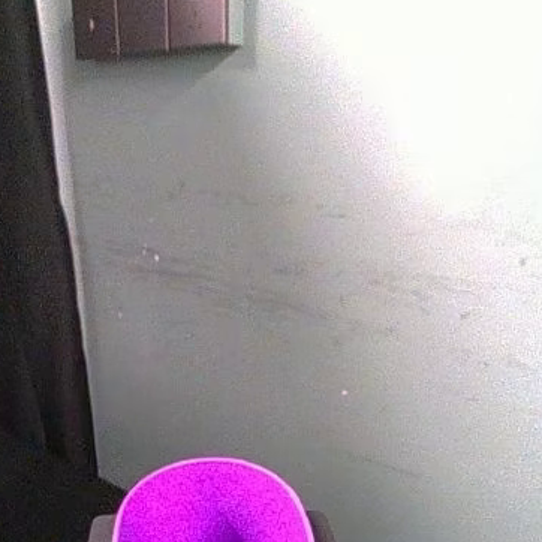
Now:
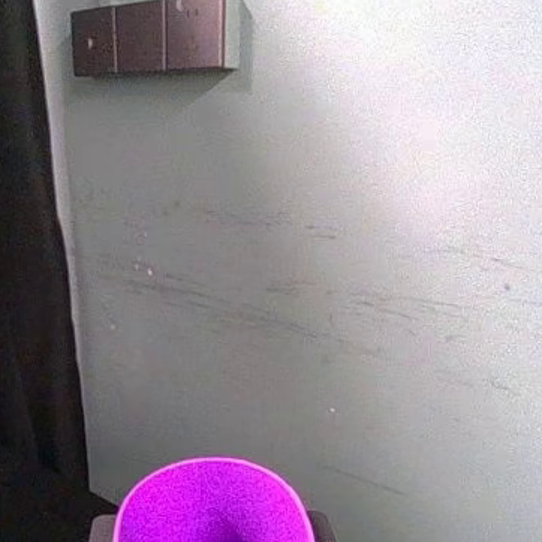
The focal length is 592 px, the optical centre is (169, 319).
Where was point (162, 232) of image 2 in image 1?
[167, 216]
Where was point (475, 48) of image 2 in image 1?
[487, 15]
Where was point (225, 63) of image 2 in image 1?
[229, 40]
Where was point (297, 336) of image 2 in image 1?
[306, 318]
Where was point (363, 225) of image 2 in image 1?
[372, 202]
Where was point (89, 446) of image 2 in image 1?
[97, 435]
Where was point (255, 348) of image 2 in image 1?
[263, 331]
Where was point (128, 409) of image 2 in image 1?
[135, 397]
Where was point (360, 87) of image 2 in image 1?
[367, 60]
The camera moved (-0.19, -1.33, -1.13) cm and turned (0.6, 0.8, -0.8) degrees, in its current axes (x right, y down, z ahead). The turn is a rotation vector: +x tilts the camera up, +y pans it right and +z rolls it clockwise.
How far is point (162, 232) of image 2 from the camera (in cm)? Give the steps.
Same point in image 1: (167, 216)
Lens distortion: small
With the camera's turn undone = (167, 216) rotated by (-0.6, -0.8, 0.8) degrees = (160, 222)
Disparity in y = 222 - 232 = -10 px
Pixels from centre = 222 - 319 = -97 px
Depth = (focal length * move down - pixels from centre * move ahead) / disparity = (592 * (-1.33) - (-97) * (-1.13)) / (-10) = (-787.36 - 109.61) / (-10) = -896.97 / (-10) = 89.7 cm
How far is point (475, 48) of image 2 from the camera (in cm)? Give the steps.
Same point in image 1: (487, 15)
Lens distortion: small
With the camera's turn undone = (487, 15) rotated by (-0.6, -0.8, 0.8) degrees = (479, 29)
Disparity in y = 29 - 48 = -19 px
Pixels from centre = 29 - 319 = -290 px
Depth = (focal length * move down - pixels from centre * move ahead) / disparity = (592 * (-1.33) - (-290) * (-1.13)) / (-19) = (-787.36 - 327.7) / (-19) = -1115.06 / (-19) = 58.7 cm
